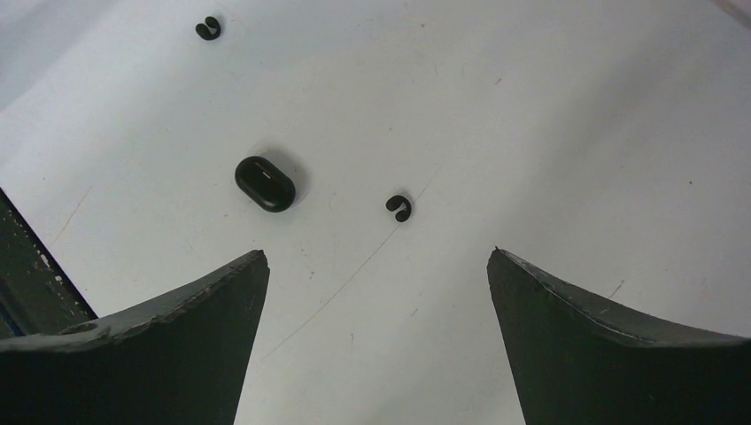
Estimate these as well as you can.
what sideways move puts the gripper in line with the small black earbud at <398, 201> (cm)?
Just about 1.9 cm right.
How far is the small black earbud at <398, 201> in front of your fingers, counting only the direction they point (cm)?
That'd be 16.7 cm.
